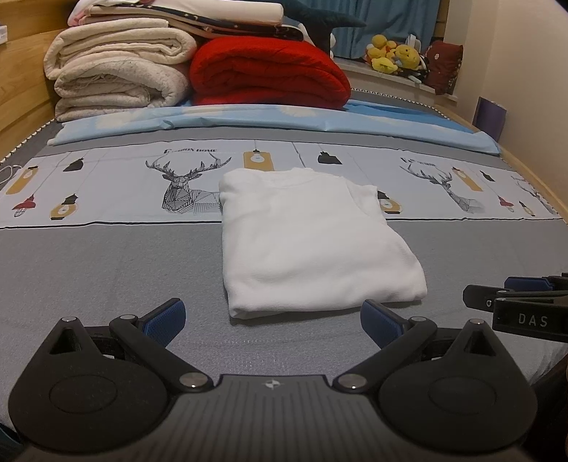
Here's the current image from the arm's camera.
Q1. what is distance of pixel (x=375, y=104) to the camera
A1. approx. 44.4 inches

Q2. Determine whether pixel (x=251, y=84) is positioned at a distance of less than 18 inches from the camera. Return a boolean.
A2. false

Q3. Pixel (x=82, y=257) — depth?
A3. approx. 12.3 inches

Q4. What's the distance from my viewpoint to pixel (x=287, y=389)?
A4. approx. 2.2 inches

